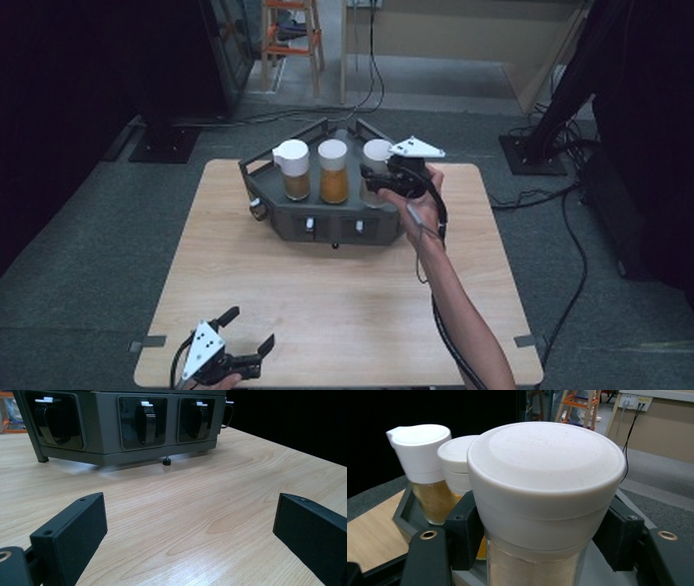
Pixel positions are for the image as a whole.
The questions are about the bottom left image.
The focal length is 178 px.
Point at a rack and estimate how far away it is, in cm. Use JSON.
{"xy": [102, 447], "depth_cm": 29.2}
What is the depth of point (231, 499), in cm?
29.1
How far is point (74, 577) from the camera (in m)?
0.067
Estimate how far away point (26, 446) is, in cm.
41.2
